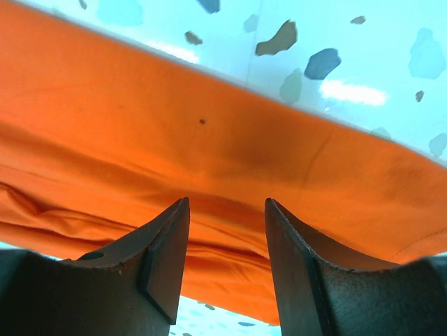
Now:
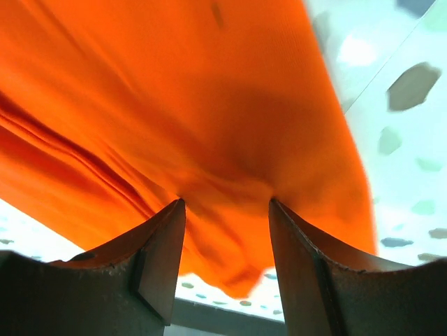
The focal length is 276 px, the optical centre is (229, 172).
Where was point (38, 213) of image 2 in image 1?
hidden
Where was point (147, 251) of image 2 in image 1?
on the gripper
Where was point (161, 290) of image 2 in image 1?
on the gripper
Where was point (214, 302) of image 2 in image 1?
out of view
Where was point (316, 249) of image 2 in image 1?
on the gripper
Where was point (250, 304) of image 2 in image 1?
out of view
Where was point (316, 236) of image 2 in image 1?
on the gripper
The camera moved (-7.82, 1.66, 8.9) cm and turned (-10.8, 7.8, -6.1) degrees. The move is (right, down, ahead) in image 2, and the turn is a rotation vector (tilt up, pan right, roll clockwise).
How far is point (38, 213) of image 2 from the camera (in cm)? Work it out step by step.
In image 1: hidden, so can't triangulate
Estimated depth: about 19.0 cm
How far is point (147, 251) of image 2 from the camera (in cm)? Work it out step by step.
In image 1: it moves with the camera, so can't triangulate
Estimated depth: about 8.0 cm
